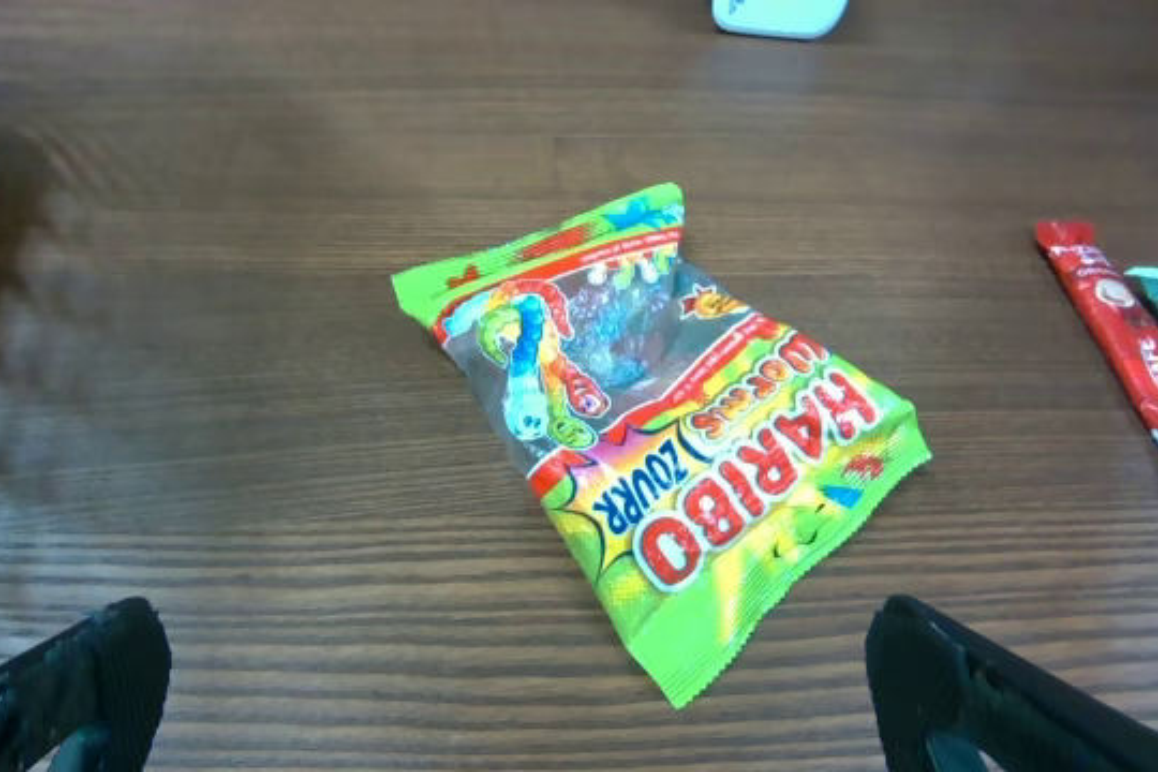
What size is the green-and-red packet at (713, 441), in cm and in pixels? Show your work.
True size ~ 16.4 cm
Opposite edges: (568, 221), (801, 574)
Size in the image = sqrt((801 - 568)**2 + (574 - 221)**2) = 423 px
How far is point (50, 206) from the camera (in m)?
0.314
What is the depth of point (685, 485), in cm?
23.4
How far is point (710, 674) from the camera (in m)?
0.223
